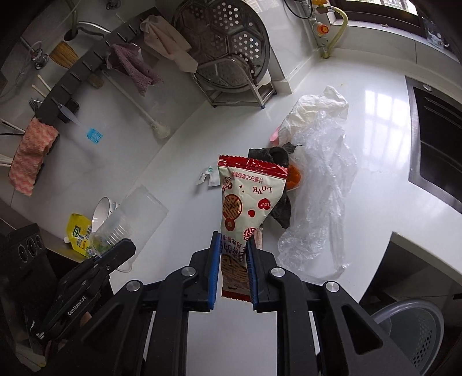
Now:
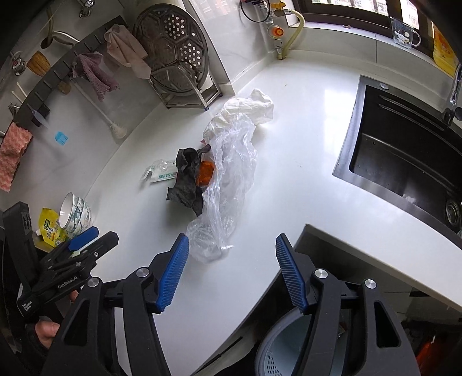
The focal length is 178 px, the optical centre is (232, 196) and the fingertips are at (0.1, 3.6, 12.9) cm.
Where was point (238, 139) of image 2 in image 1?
[331, 140]
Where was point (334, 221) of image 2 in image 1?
[419, 230]
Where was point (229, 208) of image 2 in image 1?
[324, 218]
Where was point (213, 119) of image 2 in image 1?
[289, 116]
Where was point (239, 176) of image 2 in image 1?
[338, 181]
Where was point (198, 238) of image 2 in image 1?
[292, 254]
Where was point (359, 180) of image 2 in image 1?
[433, 188]
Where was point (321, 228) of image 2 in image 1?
[408, 237]
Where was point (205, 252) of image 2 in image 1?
[301, 269]
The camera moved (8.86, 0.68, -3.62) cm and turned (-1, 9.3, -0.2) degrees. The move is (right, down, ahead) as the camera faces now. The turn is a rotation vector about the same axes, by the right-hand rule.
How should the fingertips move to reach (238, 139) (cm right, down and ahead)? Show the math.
In image 1: (331, 140)
Lens distortion: too large to triangulate
Depth ~ 25.0 cm
Right of the camera ~ 0.9 cm
Down from the camera ~ -8.4 cm
Offset = (right, down, depth) - fingertips = (0.9, -8.4, 25.0) - (0.1, 3.6, 12.9) = (0.8, -12.0, 12.1) cm
Between the fingers? no
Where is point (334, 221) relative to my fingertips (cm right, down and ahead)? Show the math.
In image 1: (419, 230)
Lens distortion: too large to triangulate
Depth ~ 22.9 cm
Right of the camera ~ 15.0 cm
Down from the camera ~ 3.6 cm
Offset = (right, down, depth) - fingertips = (15.0, 3.6, 22.9) - (0.1, 3.6, 12.9) = (14.9, 0.0, 10.0) cm
Between the fingers? no
